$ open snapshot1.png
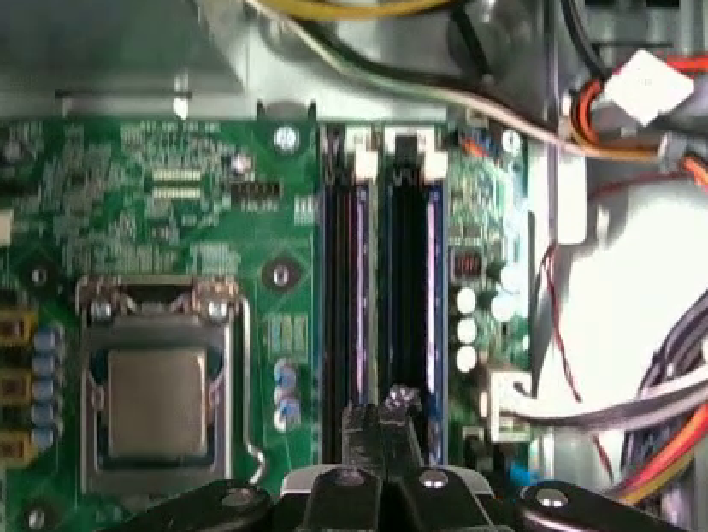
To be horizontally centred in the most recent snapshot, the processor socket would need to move right.
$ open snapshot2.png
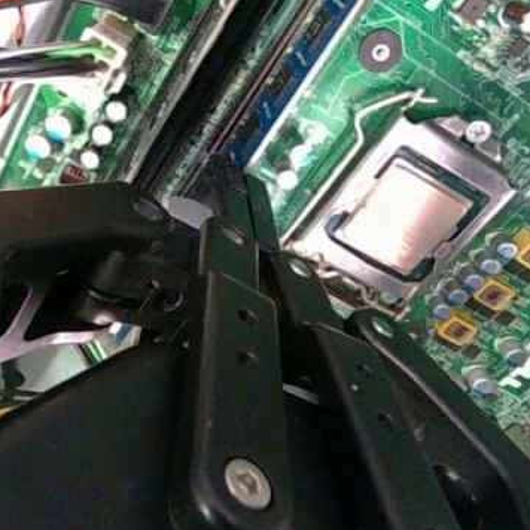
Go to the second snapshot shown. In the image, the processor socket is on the right.
